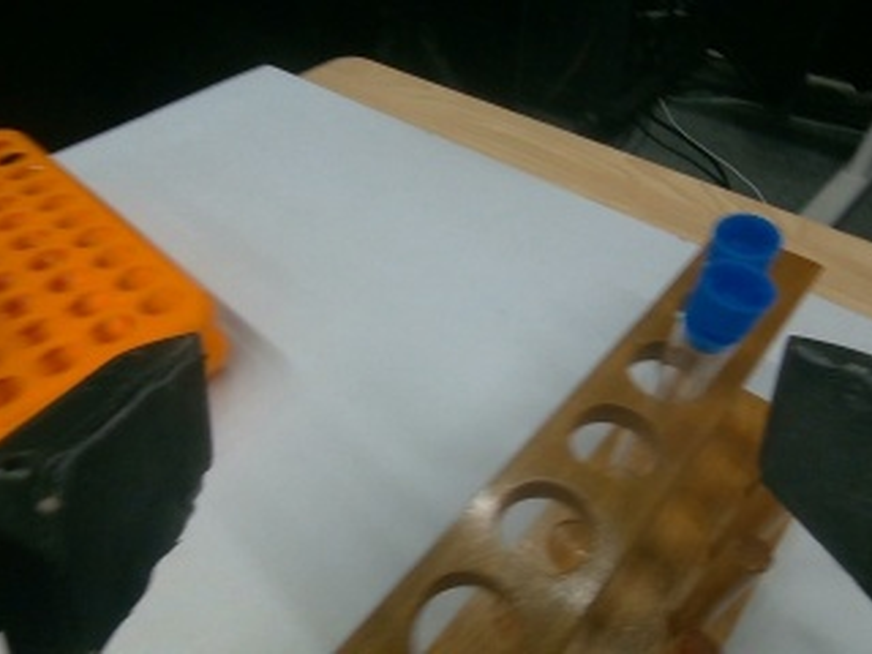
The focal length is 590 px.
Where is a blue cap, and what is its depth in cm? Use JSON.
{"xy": [731, 298], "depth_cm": 13.4}
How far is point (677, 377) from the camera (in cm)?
15.8
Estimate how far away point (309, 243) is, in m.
0.352
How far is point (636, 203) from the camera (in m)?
0.401
